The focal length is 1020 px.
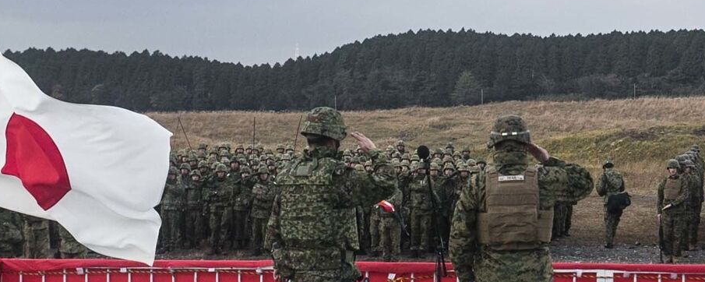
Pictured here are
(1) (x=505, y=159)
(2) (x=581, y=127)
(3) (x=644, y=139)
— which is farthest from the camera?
(2) (x=581, y=127)

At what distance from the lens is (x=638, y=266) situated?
7.24 meters

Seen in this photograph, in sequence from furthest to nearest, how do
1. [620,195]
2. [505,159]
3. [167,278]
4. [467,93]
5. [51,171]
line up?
1. [467,93]
2. [620,195]
3. [167,278]
4. [505,159]
5. [51,171]

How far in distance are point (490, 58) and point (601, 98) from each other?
10339mm

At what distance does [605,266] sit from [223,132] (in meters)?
49.3

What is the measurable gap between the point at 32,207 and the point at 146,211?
518 mm

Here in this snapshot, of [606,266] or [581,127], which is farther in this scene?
[581,127]

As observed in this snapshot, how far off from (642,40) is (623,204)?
198 feet

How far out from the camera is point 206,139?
172ft

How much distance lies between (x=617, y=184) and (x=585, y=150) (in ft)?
70.7

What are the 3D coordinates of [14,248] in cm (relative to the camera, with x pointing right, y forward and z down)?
(-517, 1632, 167)

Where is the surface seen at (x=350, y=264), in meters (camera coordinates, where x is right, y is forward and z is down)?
(-0.01, 6.54, 0.79)

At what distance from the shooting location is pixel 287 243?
6.48 m

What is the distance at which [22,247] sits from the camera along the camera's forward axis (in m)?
16.5

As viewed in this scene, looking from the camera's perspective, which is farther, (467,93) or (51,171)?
(467,93)

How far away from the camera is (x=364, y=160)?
8.11m

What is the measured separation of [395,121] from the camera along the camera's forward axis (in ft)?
187

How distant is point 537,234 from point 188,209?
1564 centimetres

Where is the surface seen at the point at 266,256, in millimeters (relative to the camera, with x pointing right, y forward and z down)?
(-1578, 19268, 2157)

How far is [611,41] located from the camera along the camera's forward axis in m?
77.5

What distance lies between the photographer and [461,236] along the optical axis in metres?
6.32

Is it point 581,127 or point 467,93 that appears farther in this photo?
point 467,93

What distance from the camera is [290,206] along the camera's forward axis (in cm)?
647
